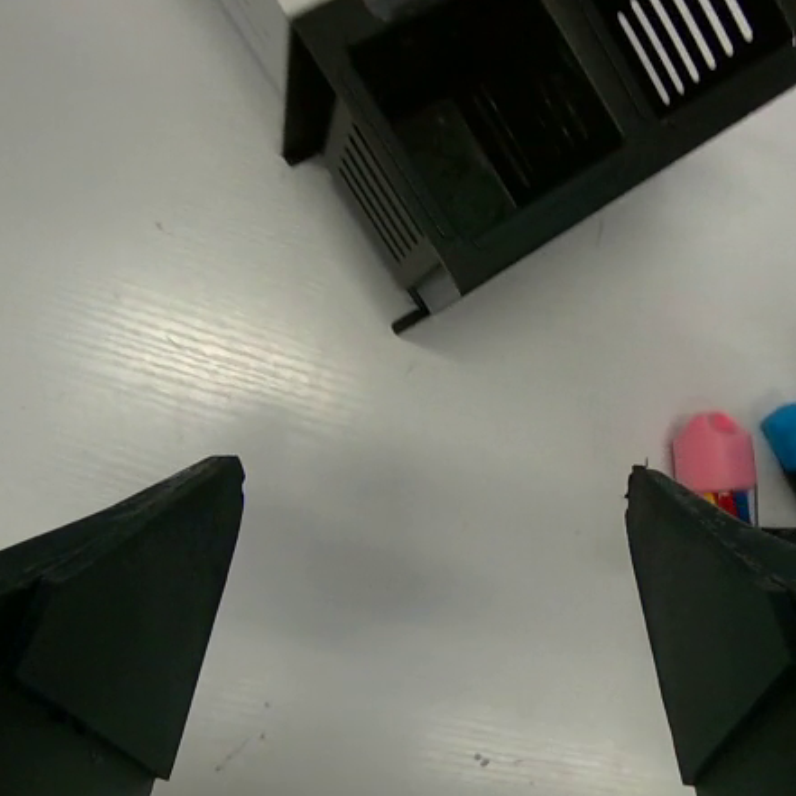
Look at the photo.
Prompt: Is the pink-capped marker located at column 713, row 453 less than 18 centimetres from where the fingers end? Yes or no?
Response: No.

